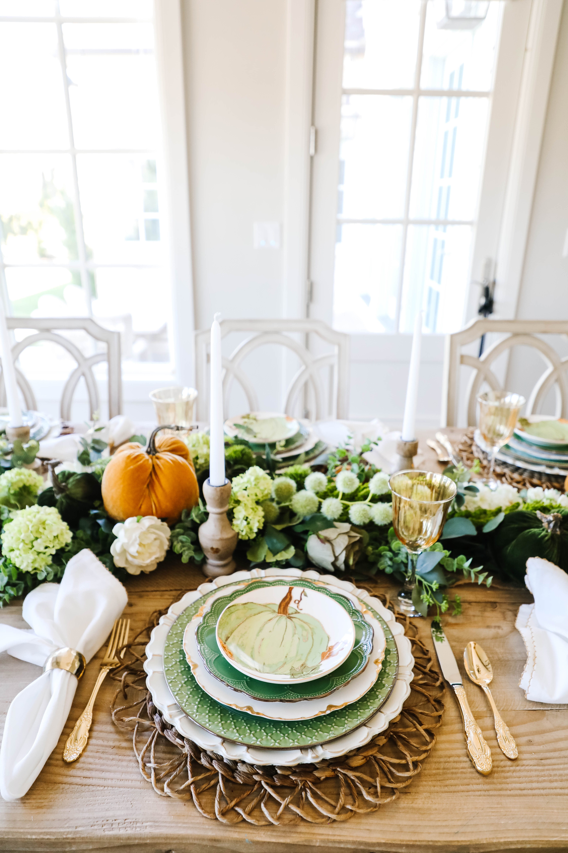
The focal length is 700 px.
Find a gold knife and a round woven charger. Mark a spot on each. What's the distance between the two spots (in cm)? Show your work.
Gold knife: at (467, 716), depth ≈ 85.1 cm
Round woven charger: at (279, 784), depth ≈ 76.5 cm
Offset across the image ≈ 23.3 cm
Depth offset = 85.1 − 76.5 = 8.6 cm
Straight-line distance = √(offset across the image² + depth offset²) = √(23.3² + 8.6²) = 24.8 cm
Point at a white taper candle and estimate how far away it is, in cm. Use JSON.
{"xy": [217, 411], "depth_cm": 99.8}
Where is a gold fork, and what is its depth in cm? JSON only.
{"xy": [87, 713], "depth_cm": 85.1}
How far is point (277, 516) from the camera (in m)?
1.181
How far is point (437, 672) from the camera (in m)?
0.927
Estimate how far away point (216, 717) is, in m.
0.808
